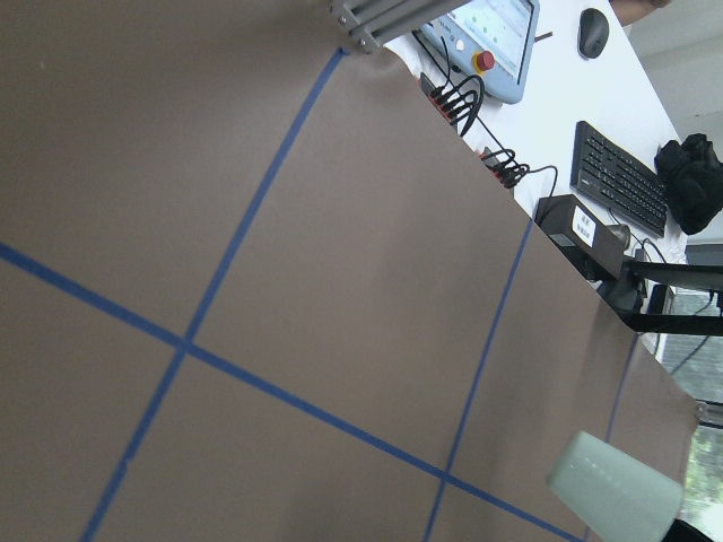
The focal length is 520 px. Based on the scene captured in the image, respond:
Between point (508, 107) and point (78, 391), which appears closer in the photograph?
point (78, 391)

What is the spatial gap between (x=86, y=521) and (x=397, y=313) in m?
0.369

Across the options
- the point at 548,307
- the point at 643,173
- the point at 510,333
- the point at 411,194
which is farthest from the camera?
the point at 643,173

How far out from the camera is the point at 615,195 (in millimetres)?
1166

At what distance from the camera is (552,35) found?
1.017m

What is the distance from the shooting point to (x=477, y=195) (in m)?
0.722

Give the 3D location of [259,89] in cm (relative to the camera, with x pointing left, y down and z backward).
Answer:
(10.0, -17.9, -51.3)

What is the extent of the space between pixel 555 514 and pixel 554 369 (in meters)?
0.233

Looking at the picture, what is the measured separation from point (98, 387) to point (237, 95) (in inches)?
11.37

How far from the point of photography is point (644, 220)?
49.68 inches

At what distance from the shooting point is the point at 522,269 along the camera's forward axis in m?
0.789

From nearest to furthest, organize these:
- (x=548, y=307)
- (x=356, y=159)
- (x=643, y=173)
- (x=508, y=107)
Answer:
1. (x=356, y=159)
2. (x=548, y=307)
3. (x=508, y=107)
4. (x=643, y=173)

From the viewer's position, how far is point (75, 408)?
41.4cm

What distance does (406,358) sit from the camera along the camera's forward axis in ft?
2.095

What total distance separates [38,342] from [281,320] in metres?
0.211

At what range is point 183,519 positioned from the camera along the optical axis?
1.532 feet

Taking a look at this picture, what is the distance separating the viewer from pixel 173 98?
461mm

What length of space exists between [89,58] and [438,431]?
55.5 centimetres

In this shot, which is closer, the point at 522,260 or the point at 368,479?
the point at 368,479

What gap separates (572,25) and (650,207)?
0.495 metres

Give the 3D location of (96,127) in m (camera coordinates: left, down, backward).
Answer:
(0.214, -0.118, -0.422)

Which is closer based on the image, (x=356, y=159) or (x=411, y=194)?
(x=356, y=159)

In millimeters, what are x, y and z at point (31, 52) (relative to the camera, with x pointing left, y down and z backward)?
(249, -167, -393)
